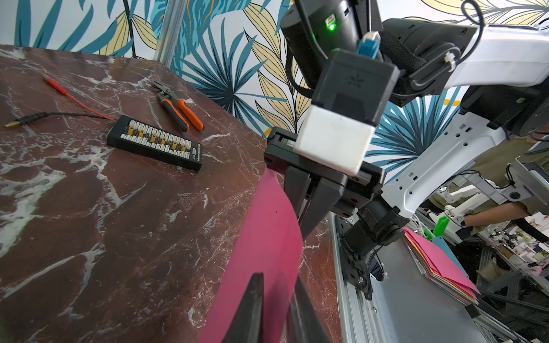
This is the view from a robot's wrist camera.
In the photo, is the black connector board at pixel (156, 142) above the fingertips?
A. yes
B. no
A
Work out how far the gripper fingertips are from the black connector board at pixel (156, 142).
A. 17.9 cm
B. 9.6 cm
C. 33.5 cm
C
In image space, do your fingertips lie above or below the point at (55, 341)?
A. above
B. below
A
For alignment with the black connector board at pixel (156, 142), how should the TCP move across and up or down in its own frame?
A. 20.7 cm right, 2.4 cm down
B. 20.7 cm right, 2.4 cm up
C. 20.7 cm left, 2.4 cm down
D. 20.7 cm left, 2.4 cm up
C
